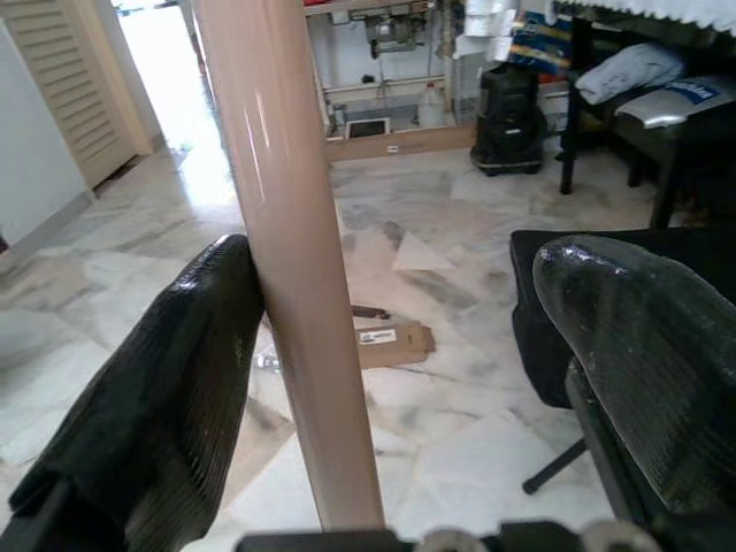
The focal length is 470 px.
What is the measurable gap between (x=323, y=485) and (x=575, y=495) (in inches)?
34.72

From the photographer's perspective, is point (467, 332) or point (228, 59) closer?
point (228, 59)

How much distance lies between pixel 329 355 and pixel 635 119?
1198mm

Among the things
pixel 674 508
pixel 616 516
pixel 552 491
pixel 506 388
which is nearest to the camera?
pixel 674 508

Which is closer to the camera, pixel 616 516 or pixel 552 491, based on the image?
pixel 616 516

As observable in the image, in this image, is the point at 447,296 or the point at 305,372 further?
the point at 447,296

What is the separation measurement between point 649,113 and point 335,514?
3.925ft

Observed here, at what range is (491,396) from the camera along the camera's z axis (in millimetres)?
1023

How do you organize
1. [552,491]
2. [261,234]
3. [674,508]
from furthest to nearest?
[552,491] > [261,234] > [674,508]

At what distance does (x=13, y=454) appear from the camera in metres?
1.093

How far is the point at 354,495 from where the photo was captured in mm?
115

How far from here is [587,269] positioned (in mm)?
82

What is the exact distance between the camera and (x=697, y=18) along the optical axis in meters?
0.957

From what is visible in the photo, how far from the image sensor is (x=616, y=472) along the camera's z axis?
0.472 m

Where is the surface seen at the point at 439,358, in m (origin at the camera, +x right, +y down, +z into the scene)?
(0.172, 0.206, 1.133)

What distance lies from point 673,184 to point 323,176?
1.200 meters

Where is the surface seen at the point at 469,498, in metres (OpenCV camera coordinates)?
(0.185, 0.416, 0.855)

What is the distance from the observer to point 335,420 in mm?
104

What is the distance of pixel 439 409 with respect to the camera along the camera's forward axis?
1014 mm

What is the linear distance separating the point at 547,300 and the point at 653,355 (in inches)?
1.25

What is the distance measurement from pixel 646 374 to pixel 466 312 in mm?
1207

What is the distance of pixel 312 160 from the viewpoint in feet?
0.272

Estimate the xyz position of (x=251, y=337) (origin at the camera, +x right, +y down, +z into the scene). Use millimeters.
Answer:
(-22, 12, 87)
